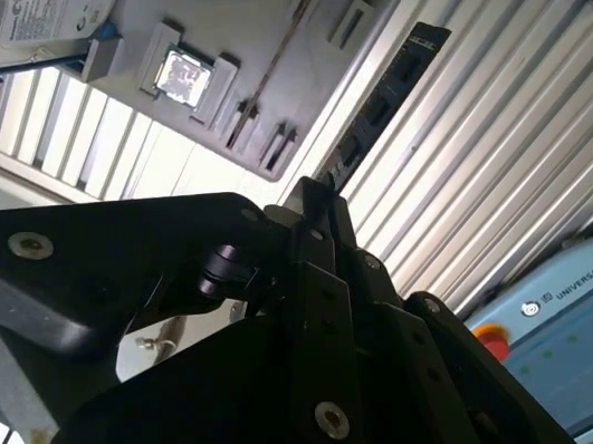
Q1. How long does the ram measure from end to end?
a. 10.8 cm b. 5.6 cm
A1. b. 5.6 cm

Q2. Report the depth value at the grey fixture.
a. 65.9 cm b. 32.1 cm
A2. b. 32.1 cm

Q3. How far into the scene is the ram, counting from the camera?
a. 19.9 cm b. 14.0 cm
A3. b. 14.0 cm

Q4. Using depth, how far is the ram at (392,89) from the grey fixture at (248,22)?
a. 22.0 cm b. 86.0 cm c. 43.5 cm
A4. a. 22.0 cm

